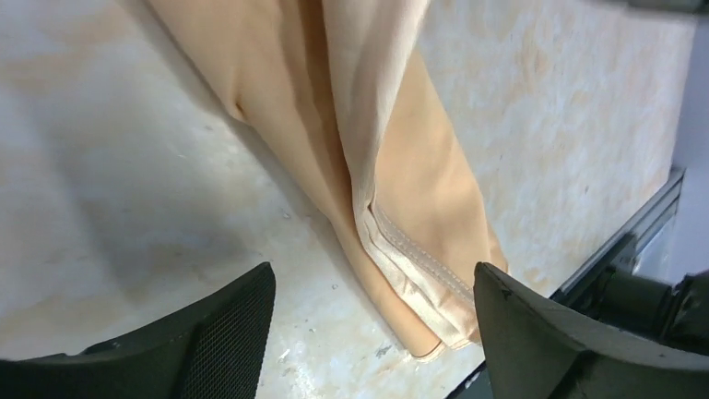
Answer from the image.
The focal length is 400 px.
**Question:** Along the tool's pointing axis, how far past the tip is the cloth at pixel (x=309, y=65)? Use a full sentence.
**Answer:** Only counting the approach direction, the cloth at pixel (x=309, y=65) is forward of the fingertip plane by 0.057 meters.

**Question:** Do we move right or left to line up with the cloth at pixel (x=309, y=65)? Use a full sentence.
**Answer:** To reach the cloth at pixel (x=309, y=65), the hand has to go left.

